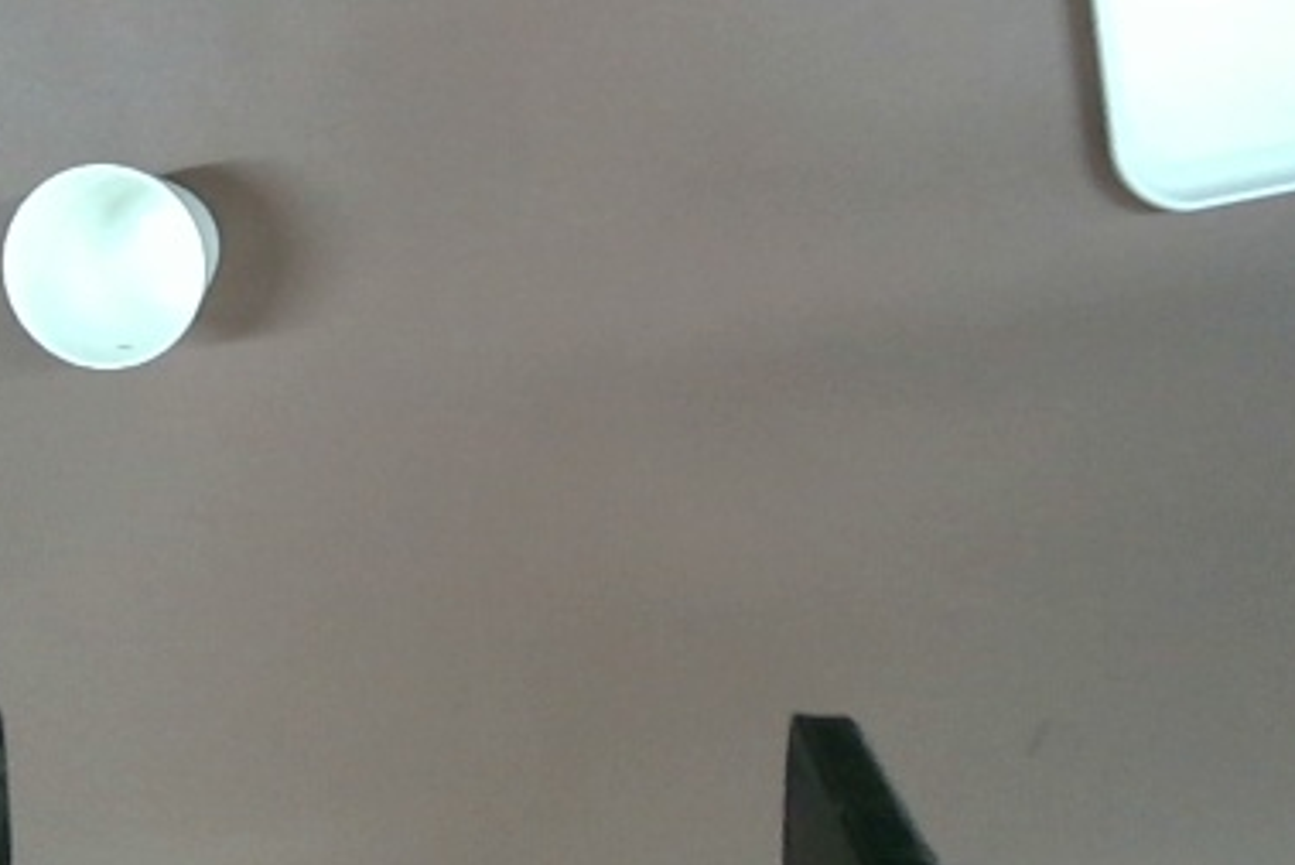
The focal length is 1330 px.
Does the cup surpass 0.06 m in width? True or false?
True.
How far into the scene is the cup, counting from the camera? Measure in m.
0.516
